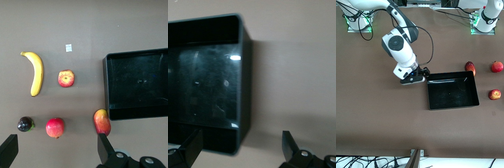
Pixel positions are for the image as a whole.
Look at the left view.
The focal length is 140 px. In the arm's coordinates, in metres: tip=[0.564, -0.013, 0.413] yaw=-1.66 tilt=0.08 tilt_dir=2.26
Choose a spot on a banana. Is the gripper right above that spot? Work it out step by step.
Banana: pixel (37, 73)
Going straight down, the gripper lands at: (70, 85)
Error right in the image ≈ -0.131 m
Error up in the image ≈ 0.058 m
Image right, in the arm's axes = (cos(yaw), sin(yaw)) = (cos(-1.66), sin(-1.66)) = (-0.089, -0.996)
Image up, in the arm's axes = (-sin(yaw), cos(yaw)) = (0.996, -0.089)
Move = error right × image right + error up × image up = -0.131 × (-0.089, -0.996) + 0.058 × (0.996, -0.089) = (0.069, 0.125) m
Goal = tip + move = (0.564, -0.013) + (0.069, 0.125) = (0.633, 0.112) m
Distance to move = √(0.069² + 0.125²) = 0.143 m
Lined up (within 0.02 m)? 0.143 ≥ 0.02, so no
